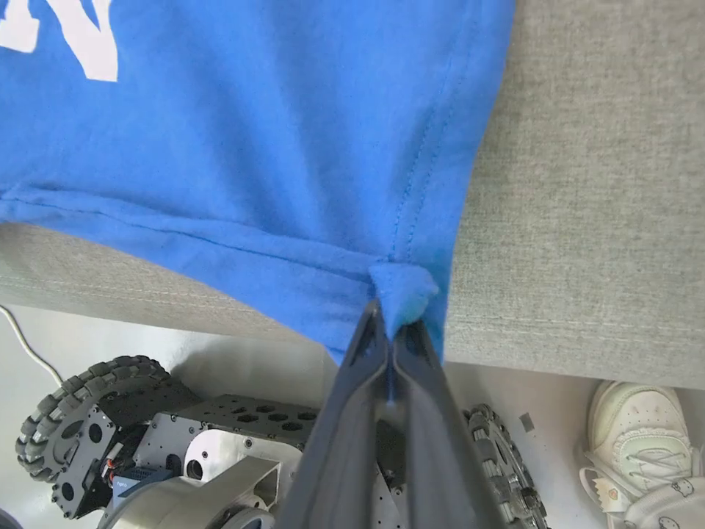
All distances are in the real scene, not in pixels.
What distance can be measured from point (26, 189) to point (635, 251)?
0.869ft

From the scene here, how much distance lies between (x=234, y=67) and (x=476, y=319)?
0.130 meters

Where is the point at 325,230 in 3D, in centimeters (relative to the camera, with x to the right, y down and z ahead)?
(-1.0, -1.3, 13.9)

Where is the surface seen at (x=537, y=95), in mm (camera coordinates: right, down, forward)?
(67, -62, 129)

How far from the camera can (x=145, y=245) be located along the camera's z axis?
0.168m

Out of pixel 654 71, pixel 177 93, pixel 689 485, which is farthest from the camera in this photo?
pixel 689 485

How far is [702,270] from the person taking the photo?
0.357 feet

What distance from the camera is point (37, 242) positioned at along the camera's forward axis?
0.746 ft

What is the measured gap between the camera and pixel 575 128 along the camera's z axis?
0.410 feet

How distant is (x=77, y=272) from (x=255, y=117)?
0.501ft

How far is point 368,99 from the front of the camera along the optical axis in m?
0.126

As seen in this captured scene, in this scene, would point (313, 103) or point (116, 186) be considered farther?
point (116, 186)

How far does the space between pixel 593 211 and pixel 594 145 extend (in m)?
0.023

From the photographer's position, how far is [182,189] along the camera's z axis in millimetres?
157

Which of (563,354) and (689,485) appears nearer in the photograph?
(563,354)

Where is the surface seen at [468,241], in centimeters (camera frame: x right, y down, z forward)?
(4.5, -0.9, 13.9)

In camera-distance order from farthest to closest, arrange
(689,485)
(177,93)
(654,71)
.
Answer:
(689,485) → (177,93) → (654,71)

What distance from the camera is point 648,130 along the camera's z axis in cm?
11.7

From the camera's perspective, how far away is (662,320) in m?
0.114

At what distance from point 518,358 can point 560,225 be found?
2.08 inches

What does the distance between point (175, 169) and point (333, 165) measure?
68mm

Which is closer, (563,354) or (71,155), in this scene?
(563,354)

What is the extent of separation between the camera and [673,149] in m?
0.114
